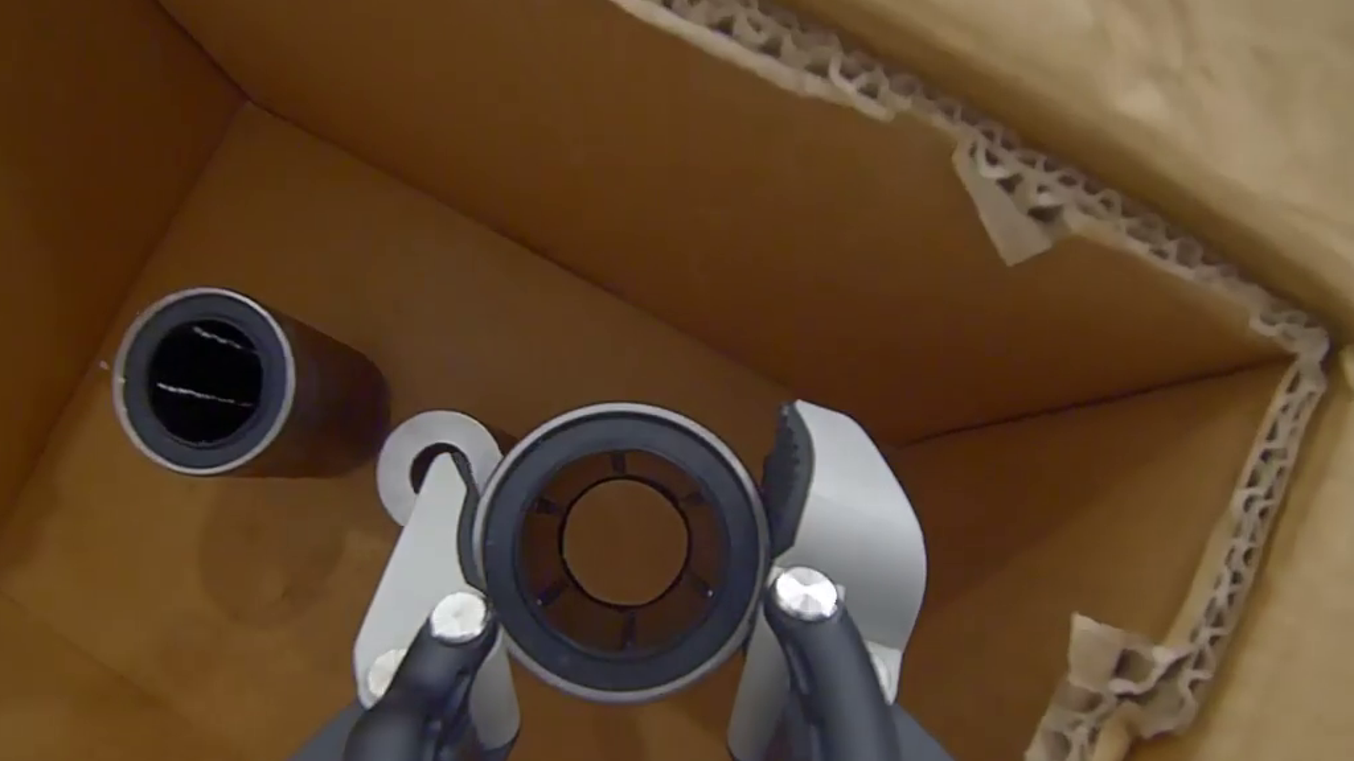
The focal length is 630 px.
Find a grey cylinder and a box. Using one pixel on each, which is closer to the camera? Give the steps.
Grey cylinder: at (224, 383), depth ≈ 19.0 cm
Box: at (1029, 136), depth ≈ 8.3 cm
Compare the depths: 8.3 < 19.0
Answer: box
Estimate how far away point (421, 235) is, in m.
0.238
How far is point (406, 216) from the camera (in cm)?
23.9
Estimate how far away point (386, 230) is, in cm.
23.8
